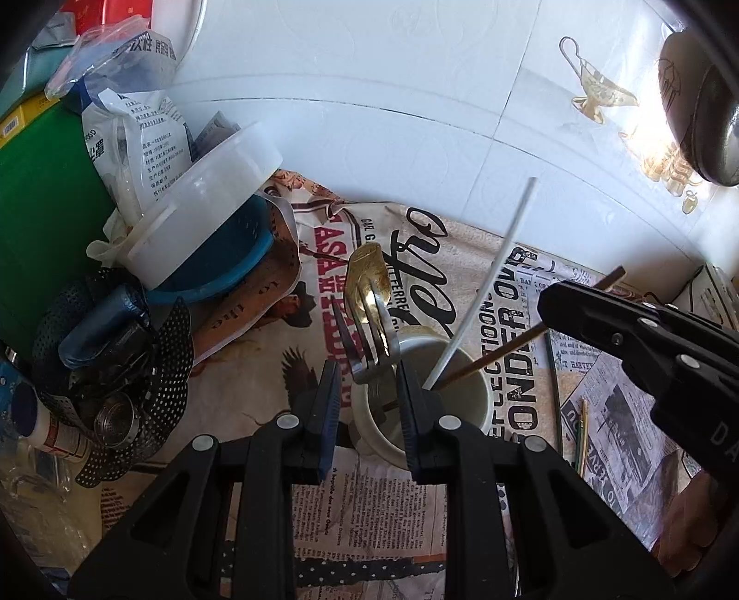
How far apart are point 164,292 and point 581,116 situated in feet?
1.513

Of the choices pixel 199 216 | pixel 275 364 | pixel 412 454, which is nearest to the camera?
pixel 412 454

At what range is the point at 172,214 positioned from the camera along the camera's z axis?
144 mm

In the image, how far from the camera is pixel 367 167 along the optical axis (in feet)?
0.996

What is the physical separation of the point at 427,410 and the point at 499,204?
31.1cm

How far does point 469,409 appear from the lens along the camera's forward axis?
6.55 inches

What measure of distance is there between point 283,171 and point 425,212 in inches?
6.34

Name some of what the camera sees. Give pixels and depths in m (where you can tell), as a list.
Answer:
- gold metal spoon (364, 279): 0.141 m
- thin white plastic straw (485, 282)
- silver metal fork (375, 370): 0.129 m
- round cream ceramic cup (467, 393): 0.174 m
- brown stick (499, 356)

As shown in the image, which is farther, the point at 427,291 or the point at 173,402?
the point at 427,291

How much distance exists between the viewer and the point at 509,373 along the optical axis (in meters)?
0.279

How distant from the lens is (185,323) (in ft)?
0.636

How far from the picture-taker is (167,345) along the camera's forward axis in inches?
7.69

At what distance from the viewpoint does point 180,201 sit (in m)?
0.144

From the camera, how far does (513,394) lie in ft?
0.866

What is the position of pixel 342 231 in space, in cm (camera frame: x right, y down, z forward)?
(-3.5, -8.4, 35.5)

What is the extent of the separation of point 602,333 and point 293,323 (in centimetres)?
25.7

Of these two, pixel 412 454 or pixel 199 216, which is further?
pixel 199 216

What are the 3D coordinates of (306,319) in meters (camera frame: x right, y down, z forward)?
(-0.064, 0.022, 0.282)
